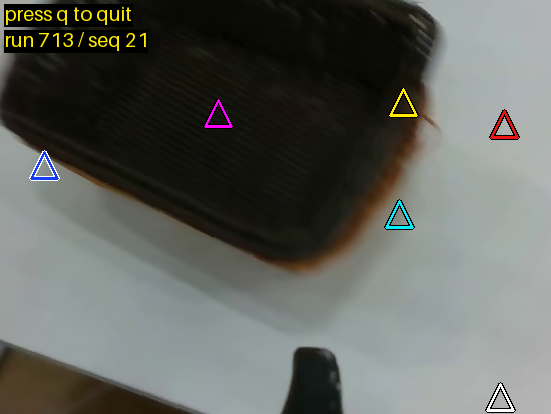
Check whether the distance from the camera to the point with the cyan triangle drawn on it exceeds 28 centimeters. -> Yes.
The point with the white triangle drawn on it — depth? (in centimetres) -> 51.8 centimeters.
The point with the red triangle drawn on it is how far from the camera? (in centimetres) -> 64.2 centimeters.
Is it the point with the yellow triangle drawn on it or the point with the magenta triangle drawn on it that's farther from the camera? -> The point with the magenta triangle drawn on it.
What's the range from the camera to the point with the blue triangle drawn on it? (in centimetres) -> 64.5 centimeters.
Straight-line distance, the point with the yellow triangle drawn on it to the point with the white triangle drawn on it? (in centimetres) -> 23.1 centimeters.
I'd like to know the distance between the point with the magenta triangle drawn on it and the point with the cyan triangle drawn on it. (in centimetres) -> 18.8 centimeters.
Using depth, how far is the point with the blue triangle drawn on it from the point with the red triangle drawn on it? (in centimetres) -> 43.0 centimeters.
